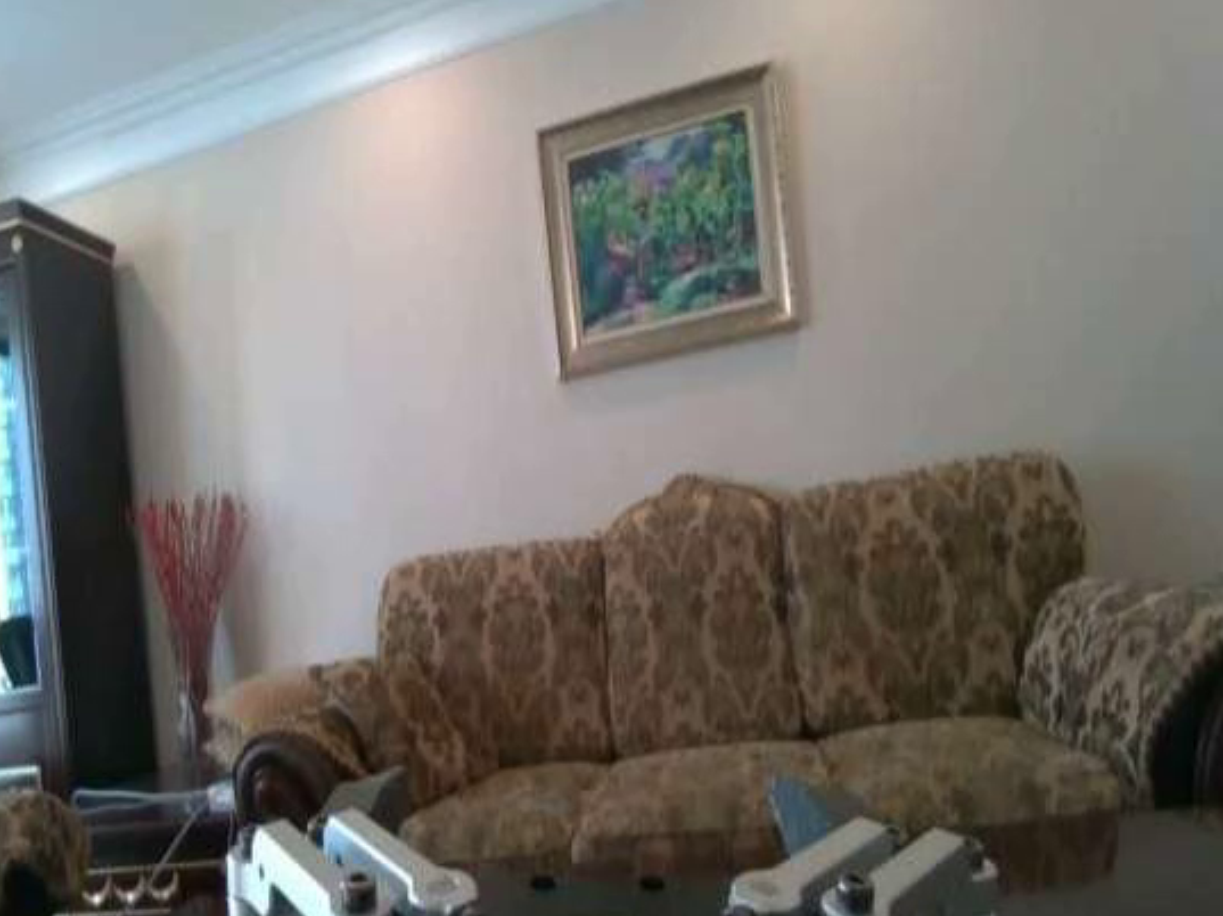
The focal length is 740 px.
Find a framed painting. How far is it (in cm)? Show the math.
Position in the image: (663, 187)
Endpoints: (547, 234), (783, 211)
Apparent size = √((783 − 547)² + (234 − 211)²) = 237 px
Real size ≈ 77.4 cm
Depth = focal length × real size ÷ apparent size = 740 × 77.4 ÷ 237 = 241.7 cm
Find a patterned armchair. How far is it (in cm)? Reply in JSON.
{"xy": [896, 639], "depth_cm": 195.3}
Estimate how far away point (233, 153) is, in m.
2.87
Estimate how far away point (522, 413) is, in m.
2.58
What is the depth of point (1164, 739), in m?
1.32
